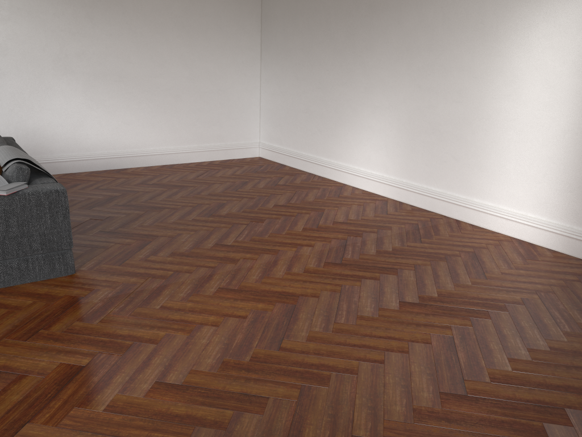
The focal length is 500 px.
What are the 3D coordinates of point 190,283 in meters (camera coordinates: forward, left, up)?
(3.58, 0.71, -0.38)

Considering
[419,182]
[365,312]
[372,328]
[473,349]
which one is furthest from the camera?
[419,182]

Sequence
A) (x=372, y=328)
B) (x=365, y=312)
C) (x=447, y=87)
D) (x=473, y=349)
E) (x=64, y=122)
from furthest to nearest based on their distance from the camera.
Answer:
1. (x=64, y=122)
2. (x=447, y=87)
3. (x=365, y=312)
4. (x=372, y=328)
5. (x=473, y=349)

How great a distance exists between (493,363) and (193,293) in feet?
6.27

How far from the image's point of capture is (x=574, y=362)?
2769 millimetres

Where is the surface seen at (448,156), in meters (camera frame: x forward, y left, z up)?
(5.31, -1.66, 0.77)

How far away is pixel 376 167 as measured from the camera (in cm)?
621

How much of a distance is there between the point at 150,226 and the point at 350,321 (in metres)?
2.42

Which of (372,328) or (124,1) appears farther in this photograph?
(124,1)

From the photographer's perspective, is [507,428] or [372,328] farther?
[372,328]

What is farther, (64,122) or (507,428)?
(64,122)

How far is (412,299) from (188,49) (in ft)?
17.8

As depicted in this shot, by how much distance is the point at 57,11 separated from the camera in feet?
20.4

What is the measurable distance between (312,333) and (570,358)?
1447 millimetres

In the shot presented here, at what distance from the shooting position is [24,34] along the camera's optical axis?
6.07 m

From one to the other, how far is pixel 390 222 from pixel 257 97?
3.94 meters

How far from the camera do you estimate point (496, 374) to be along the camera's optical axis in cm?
264

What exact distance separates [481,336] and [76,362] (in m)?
2.28

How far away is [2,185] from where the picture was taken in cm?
336

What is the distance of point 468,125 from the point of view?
506 centimetres

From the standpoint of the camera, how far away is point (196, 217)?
16.7ft

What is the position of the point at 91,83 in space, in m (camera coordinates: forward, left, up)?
(6.65, 2.64, 1.92)

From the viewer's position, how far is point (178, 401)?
2.34 meters
